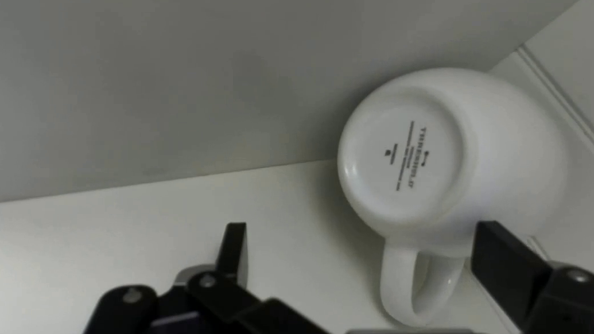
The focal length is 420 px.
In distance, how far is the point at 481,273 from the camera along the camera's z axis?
0.506 ft

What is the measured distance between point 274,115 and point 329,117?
0.043m

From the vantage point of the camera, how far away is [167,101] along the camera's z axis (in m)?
0.123

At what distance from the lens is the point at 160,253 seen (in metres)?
0.149

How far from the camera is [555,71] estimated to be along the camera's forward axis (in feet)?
0.900

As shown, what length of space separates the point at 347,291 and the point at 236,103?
0.113m

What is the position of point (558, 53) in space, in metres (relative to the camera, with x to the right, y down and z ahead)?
(0.163, -0.071, 0.272)

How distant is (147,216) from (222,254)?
0.041 metres

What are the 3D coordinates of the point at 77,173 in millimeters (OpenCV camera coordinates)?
(-69, 2, 129)

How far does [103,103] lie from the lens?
11.0 cm

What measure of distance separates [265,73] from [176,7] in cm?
4.7

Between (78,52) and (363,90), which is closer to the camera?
(78,52)

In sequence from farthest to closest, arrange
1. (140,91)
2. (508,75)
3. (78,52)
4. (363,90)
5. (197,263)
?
(508,75) → (363,90) → (197,263) → (140,91) → (78,52)

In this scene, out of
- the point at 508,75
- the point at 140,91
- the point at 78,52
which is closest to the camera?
the point at 78,52

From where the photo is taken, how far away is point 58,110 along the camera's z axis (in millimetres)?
104

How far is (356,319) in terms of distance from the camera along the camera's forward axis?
0.649ft

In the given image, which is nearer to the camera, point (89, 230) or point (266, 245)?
point (89, 230)

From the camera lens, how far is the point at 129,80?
0.353 ft

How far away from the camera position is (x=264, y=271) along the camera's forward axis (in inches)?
7.04

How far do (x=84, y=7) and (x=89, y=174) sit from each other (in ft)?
0.215

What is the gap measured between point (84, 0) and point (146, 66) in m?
0.026

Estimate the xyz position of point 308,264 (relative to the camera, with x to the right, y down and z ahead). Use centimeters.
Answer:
(0.5, 4.6, 19.8)

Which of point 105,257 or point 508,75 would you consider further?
point 508,75
